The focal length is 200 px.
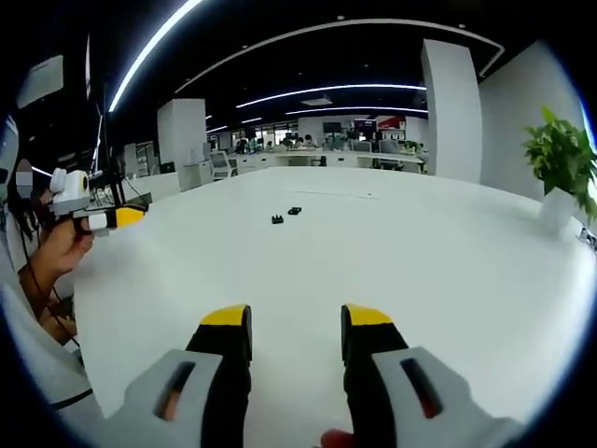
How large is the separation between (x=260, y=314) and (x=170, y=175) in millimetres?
2325

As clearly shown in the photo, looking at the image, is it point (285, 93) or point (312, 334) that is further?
point (285, 93)

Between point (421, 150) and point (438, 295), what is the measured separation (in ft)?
16.237

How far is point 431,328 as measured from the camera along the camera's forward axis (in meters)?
0.125

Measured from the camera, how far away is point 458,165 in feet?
5.885

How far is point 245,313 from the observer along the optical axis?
3.70 inches

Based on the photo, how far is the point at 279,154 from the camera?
284.6cm

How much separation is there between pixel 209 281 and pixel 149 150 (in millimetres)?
6292

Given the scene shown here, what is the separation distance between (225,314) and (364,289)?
5.70 inches

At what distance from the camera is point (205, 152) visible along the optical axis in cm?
377.1

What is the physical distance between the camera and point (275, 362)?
0.377 feet

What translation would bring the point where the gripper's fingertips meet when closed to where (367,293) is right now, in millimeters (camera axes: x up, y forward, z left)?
(-12, 54, -58)

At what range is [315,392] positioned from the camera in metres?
0.091

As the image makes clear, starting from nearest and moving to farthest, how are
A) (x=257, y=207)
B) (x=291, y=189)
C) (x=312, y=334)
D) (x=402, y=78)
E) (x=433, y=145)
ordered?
1. (x=312, y=334)
2. (x=257, y=207)
3. (x=291, y=189)
4. (x=433, y=145)
5. (x=402, y=78)

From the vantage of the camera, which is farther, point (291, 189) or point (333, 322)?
point (291, 189)

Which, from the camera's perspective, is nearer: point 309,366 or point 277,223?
point 309,366

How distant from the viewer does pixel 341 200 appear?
20.77 inches

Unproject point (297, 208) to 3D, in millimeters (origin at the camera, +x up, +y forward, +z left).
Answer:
(40, 451, 1)

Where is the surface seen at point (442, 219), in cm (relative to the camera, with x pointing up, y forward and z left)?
(1.4, 37.2, -33.7)

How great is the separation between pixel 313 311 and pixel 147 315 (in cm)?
16.7

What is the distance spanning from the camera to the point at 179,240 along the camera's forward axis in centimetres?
31.4

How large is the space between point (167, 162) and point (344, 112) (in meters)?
4.987

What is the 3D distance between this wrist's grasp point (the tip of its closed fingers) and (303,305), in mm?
48

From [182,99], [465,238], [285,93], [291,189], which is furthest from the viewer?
[285,93]

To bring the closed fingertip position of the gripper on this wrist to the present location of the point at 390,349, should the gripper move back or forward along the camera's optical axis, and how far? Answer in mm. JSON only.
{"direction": "back", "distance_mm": 64}

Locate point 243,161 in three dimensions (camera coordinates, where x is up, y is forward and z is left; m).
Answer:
(1.092, 3.130, 0.898)

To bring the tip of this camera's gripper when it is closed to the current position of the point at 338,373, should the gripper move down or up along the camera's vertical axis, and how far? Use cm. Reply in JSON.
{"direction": "down", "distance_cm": 4.3}
